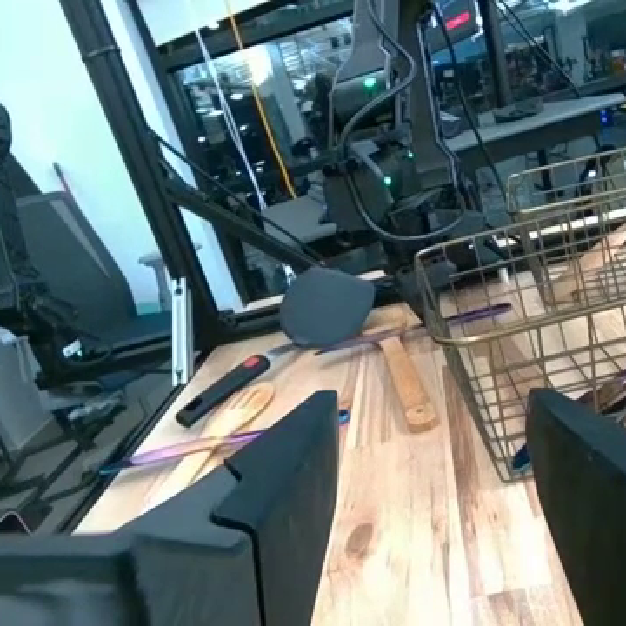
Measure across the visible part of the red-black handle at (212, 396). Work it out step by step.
Actual size ≈ 11.3 cm
Edge pixels: (178, 422), (265, 358)
Size in the image = √((265 - 178)² + (422 - 358)²) = 108 px
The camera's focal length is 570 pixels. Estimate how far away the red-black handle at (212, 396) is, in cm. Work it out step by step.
Depth = focal length · actual size / size in the image = 570 · 11.3 / 108 = 59.6 cm
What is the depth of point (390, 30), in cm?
59.1
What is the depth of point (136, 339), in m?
0.89
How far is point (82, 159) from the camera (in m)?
3.16
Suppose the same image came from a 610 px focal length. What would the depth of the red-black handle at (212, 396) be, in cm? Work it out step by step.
Depth = focal length · actual size / size in the image = 610 · 11.3 / 108 = 63.8 cm
